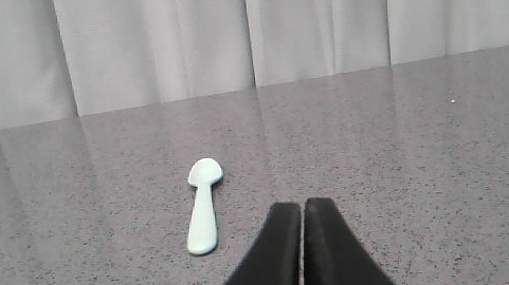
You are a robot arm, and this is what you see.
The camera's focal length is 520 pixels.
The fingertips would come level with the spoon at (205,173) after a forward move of 13.5in.
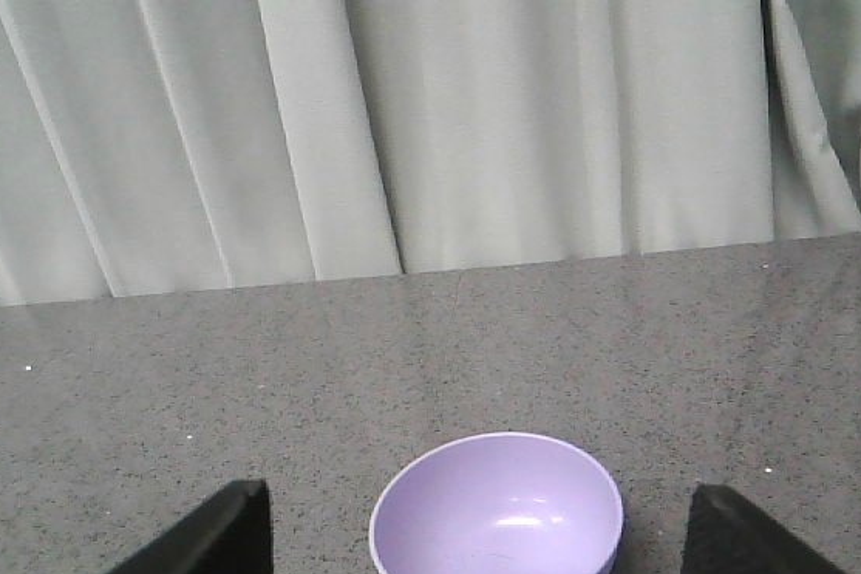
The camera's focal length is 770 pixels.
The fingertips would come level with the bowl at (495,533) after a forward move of 11.0in.
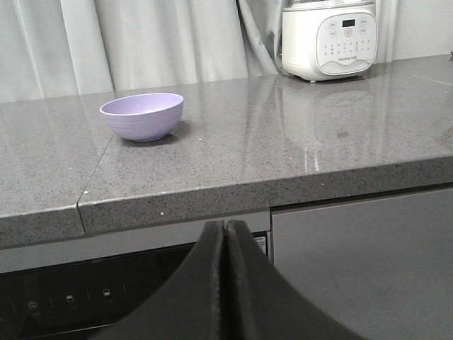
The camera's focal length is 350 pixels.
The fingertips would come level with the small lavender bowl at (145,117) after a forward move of 16.1in.
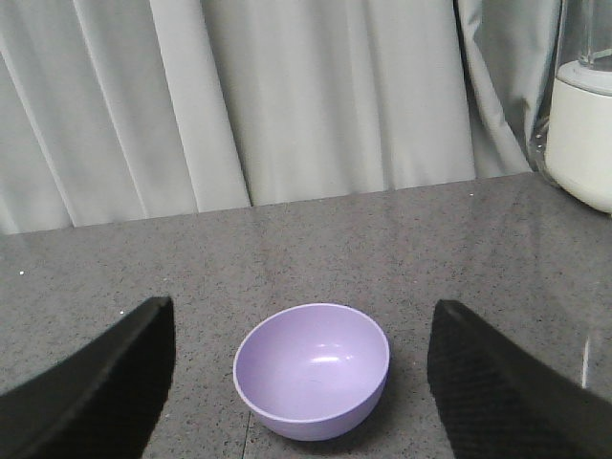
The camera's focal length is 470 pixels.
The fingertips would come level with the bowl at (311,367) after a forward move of 10.4in.
